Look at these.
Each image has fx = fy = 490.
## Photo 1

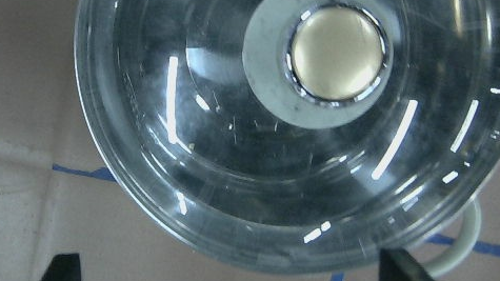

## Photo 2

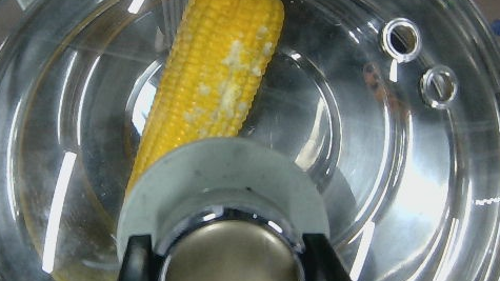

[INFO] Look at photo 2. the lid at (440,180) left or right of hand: right
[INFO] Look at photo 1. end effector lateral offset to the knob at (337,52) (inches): right 1.9
